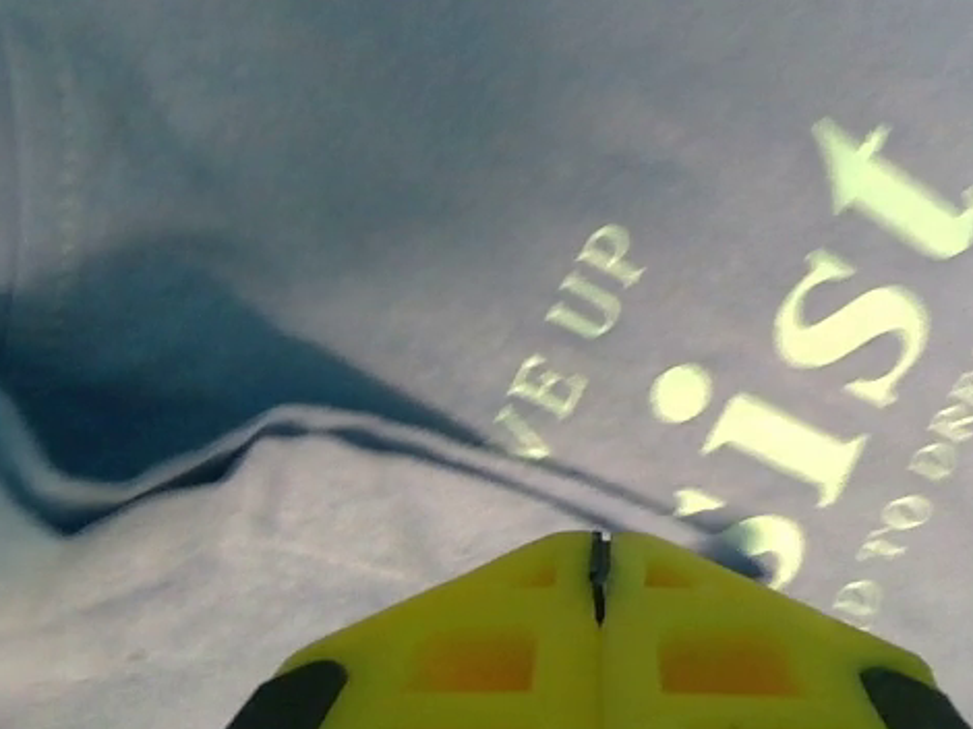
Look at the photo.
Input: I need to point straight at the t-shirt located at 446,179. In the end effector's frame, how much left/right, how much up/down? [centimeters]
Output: left 2.5 centimeters / up 3.0 centimeters
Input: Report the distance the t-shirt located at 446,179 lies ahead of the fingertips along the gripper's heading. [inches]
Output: 2.1 inches
